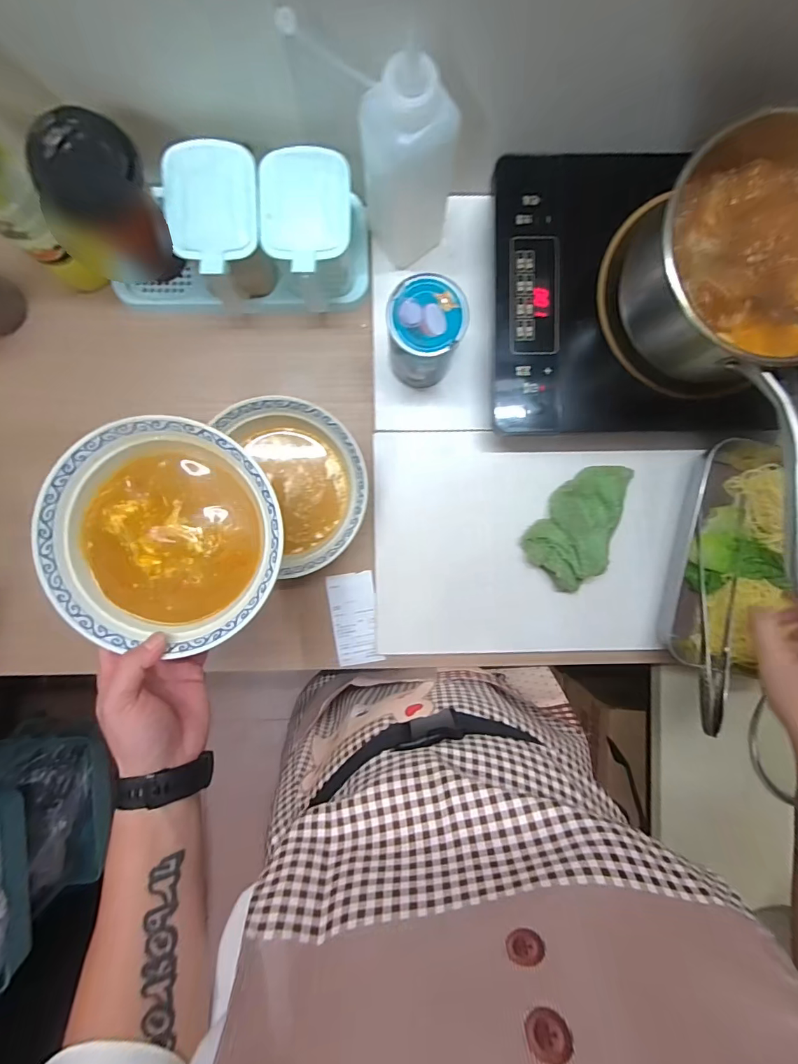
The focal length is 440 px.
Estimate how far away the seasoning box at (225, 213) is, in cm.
44.7
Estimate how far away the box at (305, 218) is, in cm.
45.9
